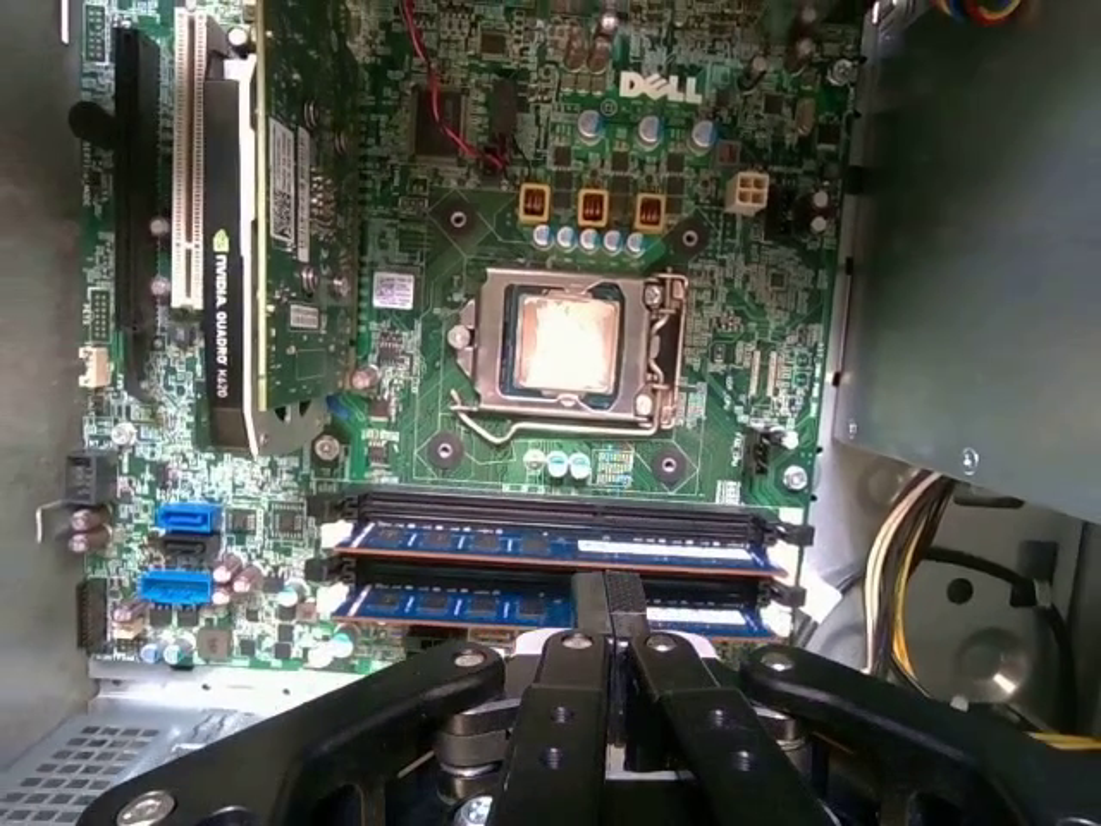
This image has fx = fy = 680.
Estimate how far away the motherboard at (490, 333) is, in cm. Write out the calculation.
Physical size: about 24.4 cm
Endpoints: (82, 322), (825, 343)
Size in the image = sqrt((825 - 82)^2 + (343 - 322)^2) = 743 px
Depth = focal length * physical size / size in the image = 680 * 24.4 / 743 = 22.3 cm
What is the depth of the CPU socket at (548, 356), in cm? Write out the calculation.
Physical size: about 7.3 cm
Endpoints: (456, 354), (679, 361)
Size in the image = sqrt((679 - 456)^2 + (361 - 354)^2) = 223 px
Depth = focal length * physical size / size in the image = 680 * 7.3 / 223 = 22.3 cm
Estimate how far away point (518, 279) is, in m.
0.217
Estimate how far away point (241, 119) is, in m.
0.145
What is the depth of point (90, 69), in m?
0.207
